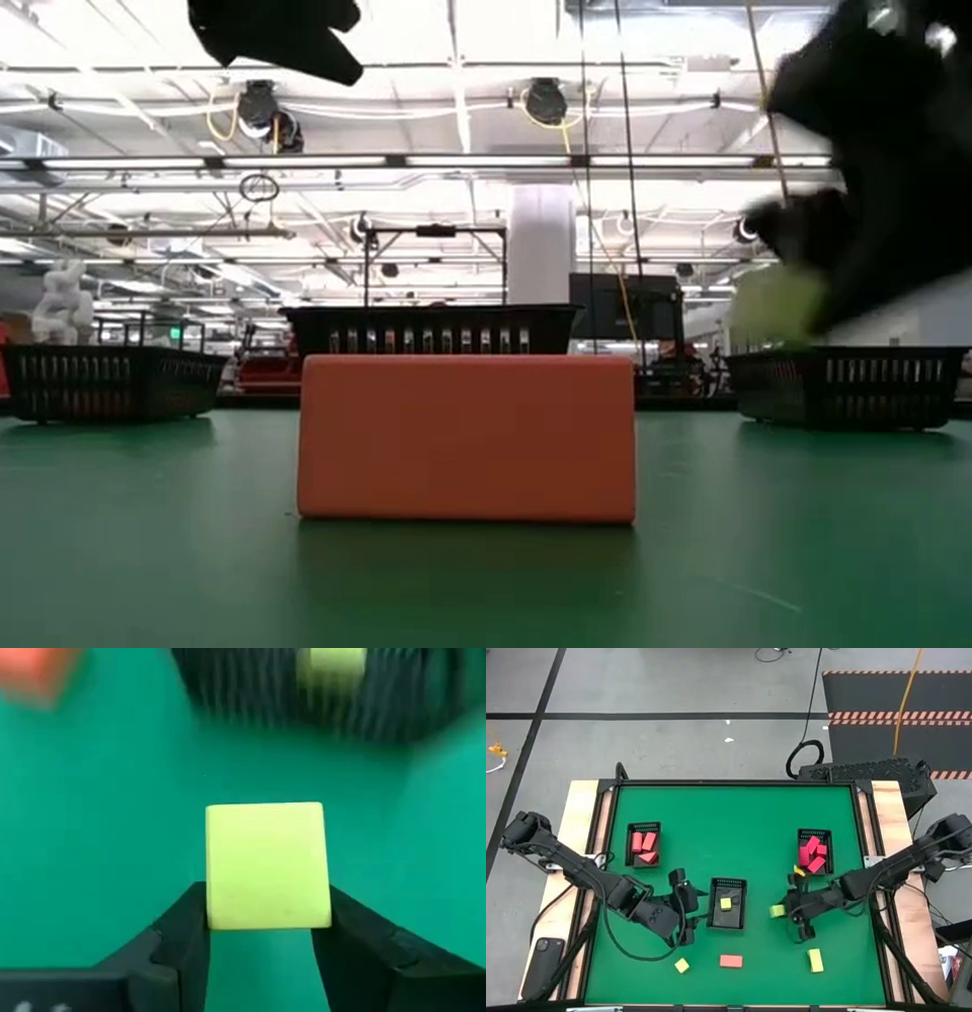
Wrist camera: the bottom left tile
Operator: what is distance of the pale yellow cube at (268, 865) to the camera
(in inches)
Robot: 3.4in.
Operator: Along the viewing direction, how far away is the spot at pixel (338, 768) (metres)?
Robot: 0.187m, roughly.
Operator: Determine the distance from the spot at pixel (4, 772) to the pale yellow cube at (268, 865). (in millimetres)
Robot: Roughly 152mm in a straight line.
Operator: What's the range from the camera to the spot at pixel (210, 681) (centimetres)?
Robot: That's 16.7cm.
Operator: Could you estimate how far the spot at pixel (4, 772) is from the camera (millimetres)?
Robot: Somewhere near 169mm.
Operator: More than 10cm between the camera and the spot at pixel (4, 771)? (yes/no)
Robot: Yes.
